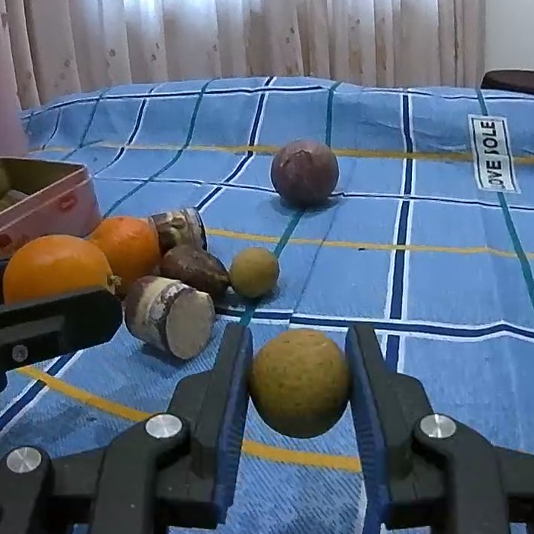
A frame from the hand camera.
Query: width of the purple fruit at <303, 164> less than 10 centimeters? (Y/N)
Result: Y.
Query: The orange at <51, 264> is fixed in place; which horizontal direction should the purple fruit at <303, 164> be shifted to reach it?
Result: Left.
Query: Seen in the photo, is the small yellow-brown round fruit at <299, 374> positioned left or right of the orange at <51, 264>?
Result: Right.
